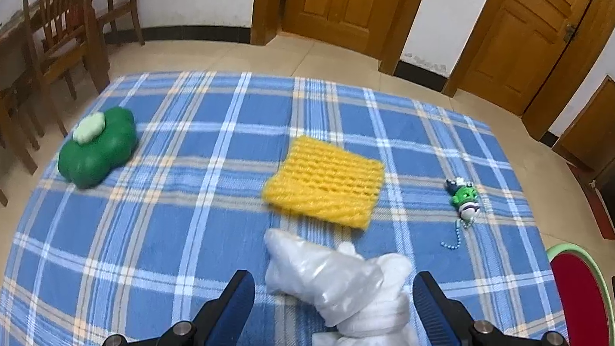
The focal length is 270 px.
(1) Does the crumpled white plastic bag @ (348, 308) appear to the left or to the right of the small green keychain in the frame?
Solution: left
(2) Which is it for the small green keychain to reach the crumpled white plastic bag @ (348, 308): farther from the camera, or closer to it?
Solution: closer
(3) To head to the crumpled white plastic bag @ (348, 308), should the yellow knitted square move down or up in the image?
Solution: down
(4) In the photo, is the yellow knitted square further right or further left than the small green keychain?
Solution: left
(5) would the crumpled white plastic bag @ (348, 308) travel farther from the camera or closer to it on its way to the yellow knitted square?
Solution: farther
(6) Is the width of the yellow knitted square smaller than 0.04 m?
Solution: nope
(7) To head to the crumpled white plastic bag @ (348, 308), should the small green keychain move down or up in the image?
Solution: down
